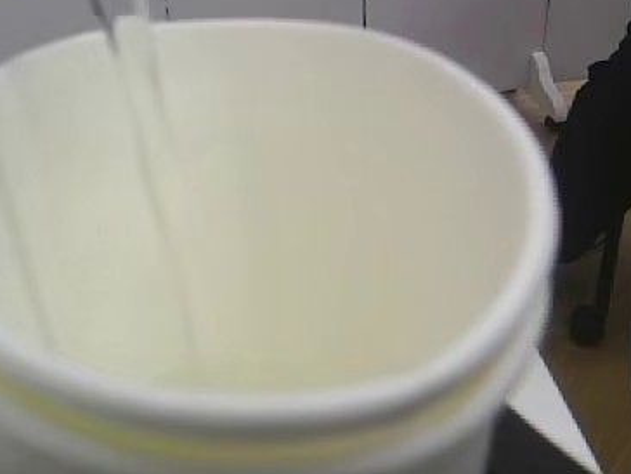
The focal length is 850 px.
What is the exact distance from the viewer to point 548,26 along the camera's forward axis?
6.336 ft

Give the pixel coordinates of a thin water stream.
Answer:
(144, 139)

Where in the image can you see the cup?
(236, 384)

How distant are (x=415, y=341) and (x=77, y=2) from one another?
1.598m

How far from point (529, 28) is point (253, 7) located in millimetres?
631

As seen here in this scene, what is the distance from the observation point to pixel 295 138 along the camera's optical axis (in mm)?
115

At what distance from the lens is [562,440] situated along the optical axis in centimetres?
30.8

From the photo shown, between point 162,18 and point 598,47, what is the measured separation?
3.283 ft

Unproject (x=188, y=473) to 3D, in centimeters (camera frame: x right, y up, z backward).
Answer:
(-1.0, -1.8, -6.5)

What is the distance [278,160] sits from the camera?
11.7cm

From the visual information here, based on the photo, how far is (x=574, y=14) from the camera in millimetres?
1932

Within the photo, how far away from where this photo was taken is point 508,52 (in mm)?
1945

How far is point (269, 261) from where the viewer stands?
12.4 cm

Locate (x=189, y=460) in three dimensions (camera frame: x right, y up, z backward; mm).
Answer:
(-10, -17, -65)

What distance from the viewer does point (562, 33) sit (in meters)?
1.955
